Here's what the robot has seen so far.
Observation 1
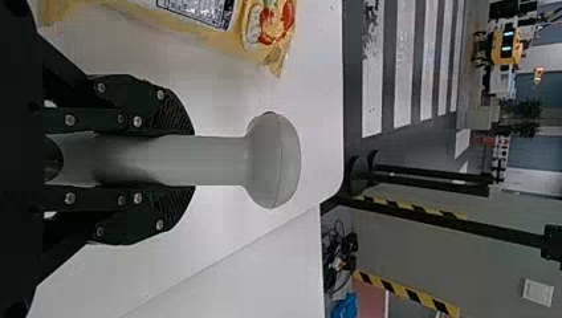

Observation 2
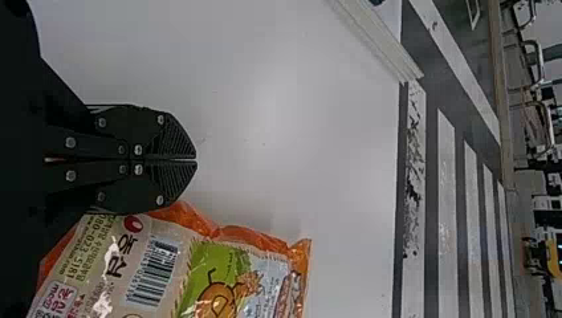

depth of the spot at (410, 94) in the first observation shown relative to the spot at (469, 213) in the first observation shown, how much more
1.24 m.
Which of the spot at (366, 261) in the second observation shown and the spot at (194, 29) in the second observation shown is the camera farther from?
The spot at (366, 261) in the second observation shown.
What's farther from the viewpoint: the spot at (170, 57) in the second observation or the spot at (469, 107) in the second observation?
The spot at (469, 107) in the second observation.
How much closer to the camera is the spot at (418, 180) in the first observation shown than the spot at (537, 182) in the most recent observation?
3.18 m.
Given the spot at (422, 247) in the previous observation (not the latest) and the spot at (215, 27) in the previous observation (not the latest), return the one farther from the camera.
The spot at (422, 247) in the previous observation (not the latest).
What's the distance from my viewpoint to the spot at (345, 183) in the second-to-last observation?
2.21 m.
